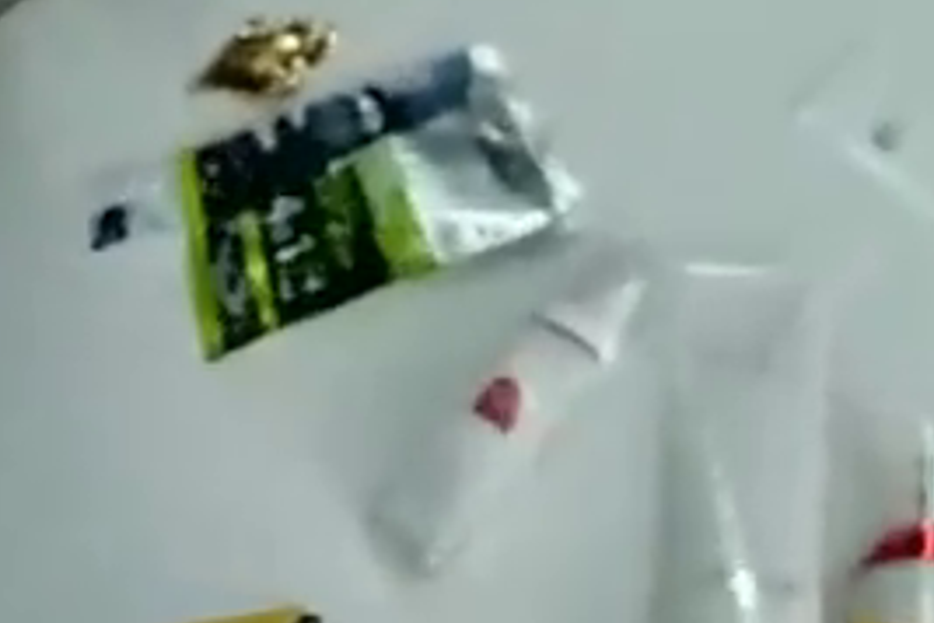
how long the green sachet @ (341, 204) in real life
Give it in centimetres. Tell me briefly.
The length of the green sachet @ (341, 204) is about 15.4 centimetres.
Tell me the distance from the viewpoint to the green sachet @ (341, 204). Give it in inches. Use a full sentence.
The distance between the lens and the green sachet @ (341, 204) is 11.5 inches.
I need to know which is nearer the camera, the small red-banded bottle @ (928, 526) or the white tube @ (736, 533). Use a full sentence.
Of the two, the small red-banded bottle @ (928, 526) and the white tube @ (736, 533), the one nearest the camera is the small red-banded bottle.
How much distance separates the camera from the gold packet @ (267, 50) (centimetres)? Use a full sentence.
In camera coordinates, the gold packet @ (267, 50) has a depth of 35.2 centimetres.
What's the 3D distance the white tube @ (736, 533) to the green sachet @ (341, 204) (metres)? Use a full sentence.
Going straight from the white tube @ (736, 533) to the green sachet @ (341, 204) covers 0.194 metres.
